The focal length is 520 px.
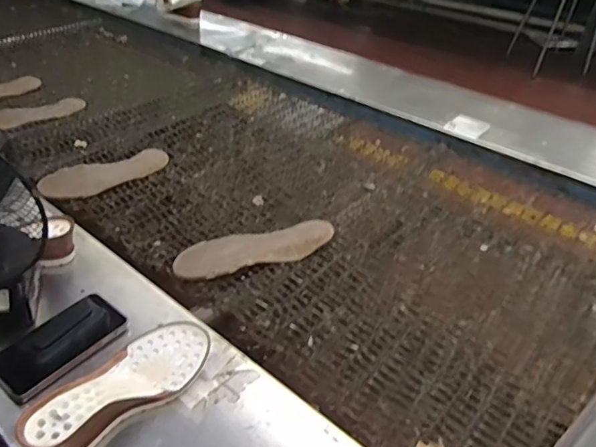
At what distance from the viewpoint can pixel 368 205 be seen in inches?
38.89

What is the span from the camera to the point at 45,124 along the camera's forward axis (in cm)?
112.5

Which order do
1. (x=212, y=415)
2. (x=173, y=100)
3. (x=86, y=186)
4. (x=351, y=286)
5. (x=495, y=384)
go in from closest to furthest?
(x=212, y=415)
(x=495, y=384)
(x=351, y=286)
(x=86, y=186)
(x=173, y=100)

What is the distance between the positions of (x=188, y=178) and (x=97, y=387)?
1.805 feet

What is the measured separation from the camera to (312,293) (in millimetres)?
792

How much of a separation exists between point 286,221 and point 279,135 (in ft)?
1.050

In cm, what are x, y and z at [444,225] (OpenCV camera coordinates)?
(25.0, 0.4, 96.5)

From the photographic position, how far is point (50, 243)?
28.17 inches

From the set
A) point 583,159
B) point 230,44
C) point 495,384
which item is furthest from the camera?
point 230,44

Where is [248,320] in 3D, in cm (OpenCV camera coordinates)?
(-7.0, 13.4, 72.6)

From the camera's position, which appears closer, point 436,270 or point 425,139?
point 436,270

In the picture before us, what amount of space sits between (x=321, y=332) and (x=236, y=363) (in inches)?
5.68

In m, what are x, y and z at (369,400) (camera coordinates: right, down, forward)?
(0.084, 0.214, 0.656)

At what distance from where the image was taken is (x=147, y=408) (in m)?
0.563

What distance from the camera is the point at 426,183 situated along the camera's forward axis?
1066 millimetres

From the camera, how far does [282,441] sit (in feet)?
1.850

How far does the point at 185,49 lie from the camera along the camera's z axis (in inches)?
61.70

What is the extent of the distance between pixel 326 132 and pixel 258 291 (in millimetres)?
547

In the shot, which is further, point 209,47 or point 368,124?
point 209,47

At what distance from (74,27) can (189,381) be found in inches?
60.26

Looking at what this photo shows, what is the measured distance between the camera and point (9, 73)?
1365 millimetres

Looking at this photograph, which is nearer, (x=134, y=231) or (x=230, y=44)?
(x=134, y=231)

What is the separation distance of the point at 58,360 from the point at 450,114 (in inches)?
40.40
